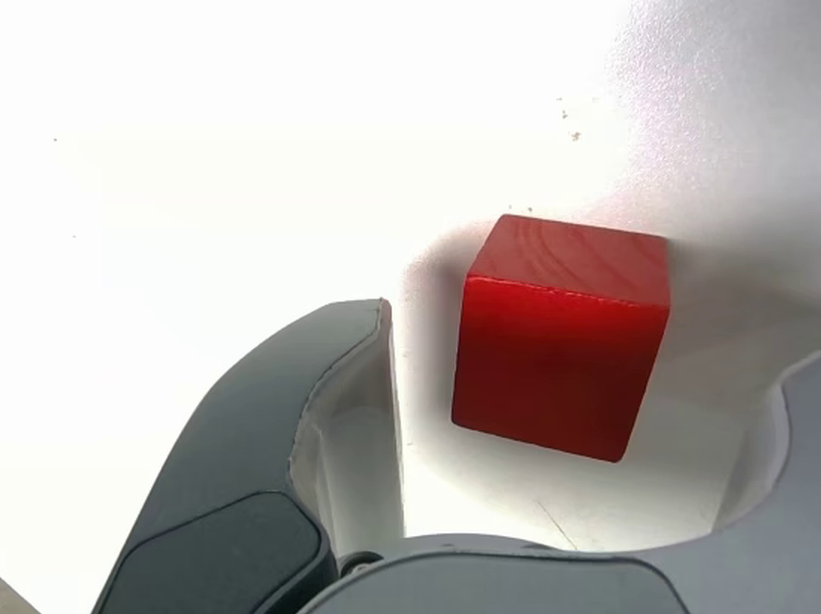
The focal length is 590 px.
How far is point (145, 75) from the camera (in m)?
0.165
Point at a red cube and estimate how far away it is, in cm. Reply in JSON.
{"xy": [566, 302], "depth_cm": 11.7}
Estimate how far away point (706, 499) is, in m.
0.175
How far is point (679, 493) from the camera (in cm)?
17.7
